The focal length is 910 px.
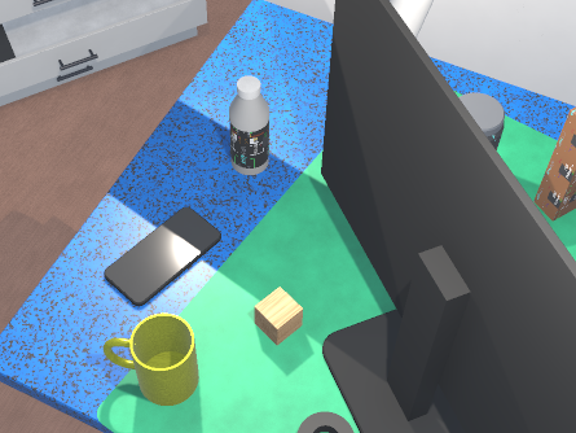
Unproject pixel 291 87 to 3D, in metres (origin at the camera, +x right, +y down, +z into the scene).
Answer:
(0.006, -0.193, 1.356)

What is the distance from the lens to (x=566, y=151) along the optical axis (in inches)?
44.52

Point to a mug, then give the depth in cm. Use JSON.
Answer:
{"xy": [161, 350], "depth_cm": 108.6}

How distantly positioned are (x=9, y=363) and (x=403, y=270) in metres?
0.481

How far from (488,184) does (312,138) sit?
0.587m

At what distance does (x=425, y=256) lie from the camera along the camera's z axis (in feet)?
2.786

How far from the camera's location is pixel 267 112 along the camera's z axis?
1.180 m

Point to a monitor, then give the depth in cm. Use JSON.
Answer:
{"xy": [480, 305], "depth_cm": 81.9}

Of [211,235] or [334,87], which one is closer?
[334,87]

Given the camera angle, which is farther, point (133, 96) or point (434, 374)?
point (133, 96)

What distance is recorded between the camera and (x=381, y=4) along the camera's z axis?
0.820 meters

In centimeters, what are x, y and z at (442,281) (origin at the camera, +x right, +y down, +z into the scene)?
(14.1, 6.0, 83.3)

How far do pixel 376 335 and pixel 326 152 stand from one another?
0.229 meters

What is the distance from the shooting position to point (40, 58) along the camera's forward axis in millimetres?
2408

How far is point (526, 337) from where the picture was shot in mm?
755

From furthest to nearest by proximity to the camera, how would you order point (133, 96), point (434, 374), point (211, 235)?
point (133, 96), point (211, 235), point (434, 374)

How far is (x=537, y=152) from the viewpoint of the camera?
1.292 m

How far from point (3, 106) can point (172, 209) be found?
60.73 inches

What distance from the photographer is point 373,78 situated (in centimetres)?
89.1
